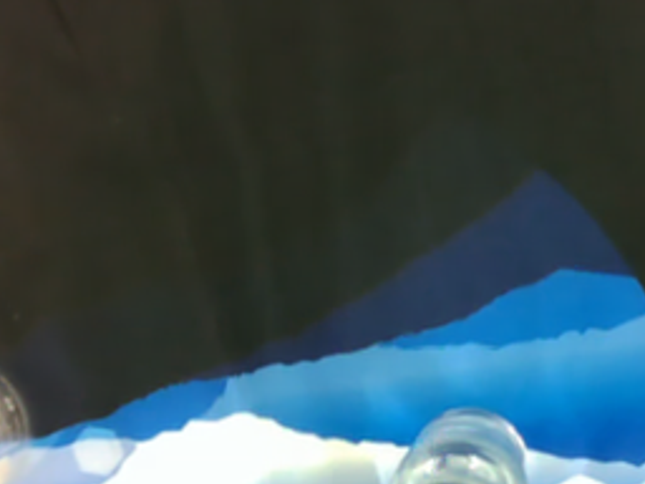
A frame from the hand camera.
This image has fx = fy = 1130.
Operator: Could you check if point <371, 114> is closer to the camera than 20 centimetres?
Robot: no
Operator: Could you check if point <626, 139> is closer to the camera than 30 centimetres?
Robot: no
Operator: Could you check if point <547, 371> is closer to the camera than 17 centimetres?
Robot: no
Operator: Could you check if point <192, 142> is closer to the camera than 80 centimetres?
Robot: yes
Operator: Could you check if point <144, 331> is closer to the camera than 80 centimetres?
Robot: yes
